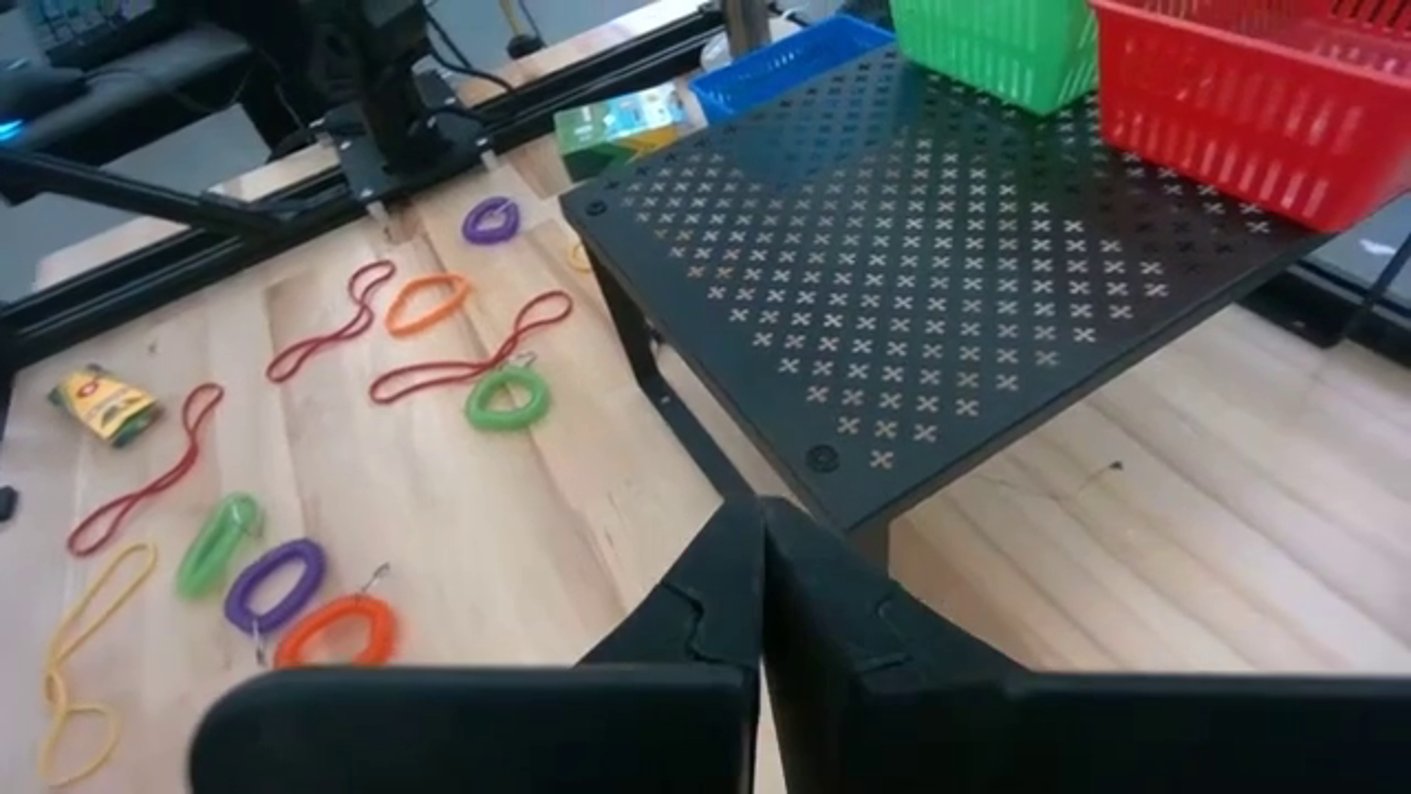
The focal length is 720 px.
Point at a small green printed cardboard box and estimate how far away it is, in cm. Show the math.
Location: (620, 129)
Endpoints: (561, 148), (685, 116)
Size in the image = √((685 - 561)² + (148 - 116)²) = 128 px
Physical size ≈ 10.5 cm
Depth = focal length × physical size / size in the image = 720 × 10.5 / 128 = 59.1 cm
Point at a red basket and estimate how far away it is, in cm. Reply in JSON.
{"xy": [1257, 87], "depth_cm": 21.4}
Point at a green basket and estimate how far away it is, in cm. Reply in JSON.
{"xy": [1010, 45], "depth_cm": 28.9}
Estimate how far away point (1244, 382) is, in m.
0.36
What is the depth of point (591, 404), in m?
0.43
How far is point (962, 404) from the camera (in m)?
0.21
